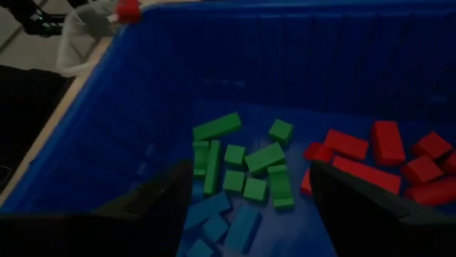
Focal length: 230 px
Prompt: A lid slides in horizontally and hides the red brick at 420,170 only after hiding the small blue block at 216,225. From which side of the image does it enter: right or left?
Response: Left

Prompt: In the camera image, which way should you move to go from the small blue block at 216,225 toward the red block at 387,141, right or left?
Response: Right

Prompt: Which thirds line would the red block at 387,141 have to cross the centre of the frame to reach: right or left?
Response: Left

Prompt: Would a gripper entering from the right border of the photo reach the red brick at 420,170 sooner than one entering from the left border?
Response: Yes

Prompt: Measuring in pixels up from the bottom edge of the photo, is the small blue block at 216,225 at a lesser height than the red block at 387,141?
Response: Yes

